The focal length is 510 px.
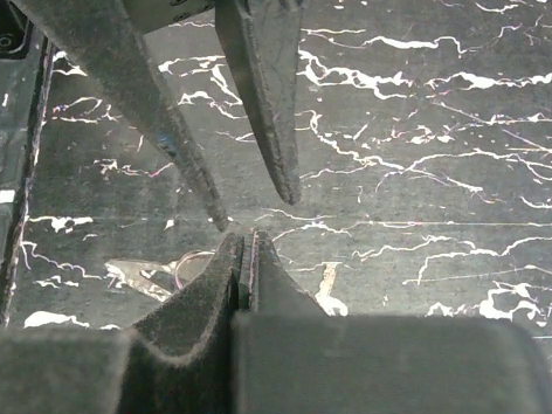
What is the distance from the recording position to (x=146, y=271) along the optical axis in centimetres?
33.6

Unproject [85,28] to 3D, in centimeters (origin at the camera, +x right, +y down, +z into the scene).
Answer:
(-4.3, -4.1, 11.3)

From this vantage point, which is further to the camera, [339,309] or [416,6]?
[416,6]

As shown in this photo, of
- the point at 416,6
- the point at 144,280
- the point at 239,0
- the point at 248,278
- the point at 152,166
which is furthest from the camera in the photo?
the point at 416,6

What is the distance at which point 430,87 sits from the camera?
1.352 feet

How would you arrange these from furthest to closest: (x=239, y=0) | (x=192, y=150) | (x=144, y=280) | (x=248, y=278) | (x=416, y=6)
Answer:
(x=416, y=6) → (x=144, y=280) → (x=192, y=150) → (x=239, y=0) → (x=248, y=278)

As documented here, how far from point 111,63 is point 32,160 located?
0.268m

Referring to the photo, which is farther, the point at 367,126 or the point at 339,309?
the point at 367,126

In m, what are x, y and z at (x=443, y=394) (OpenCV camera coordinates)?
(0.010, 0.011, 0.031)

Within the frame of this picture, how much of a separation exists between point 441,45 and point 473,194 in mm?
139

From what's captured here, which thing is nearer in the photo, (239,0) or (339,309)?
(239,0)

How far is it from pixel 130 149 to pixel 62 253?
86 millimetres

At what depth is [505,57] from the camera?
431 mm

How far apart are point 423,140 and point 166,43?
0.219 m

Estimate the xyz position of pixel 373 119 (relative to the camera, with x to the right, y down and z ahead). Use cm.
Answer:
(7.7, -6.8, 39.5)

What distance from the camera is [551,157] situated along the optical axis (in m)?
0.399

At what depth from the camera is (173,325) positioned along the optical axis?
0.264 ft

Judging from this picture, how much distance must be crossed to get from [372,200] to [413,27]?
6.75 inches

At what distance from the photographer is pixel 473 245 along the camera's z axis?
365mm

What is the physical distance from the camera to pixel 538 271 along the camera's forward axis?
36.3 cm

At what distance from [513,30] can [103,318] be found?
0.411 m

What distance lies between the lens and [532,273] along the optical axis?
0.362m

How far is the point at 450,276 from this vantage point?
0.355m
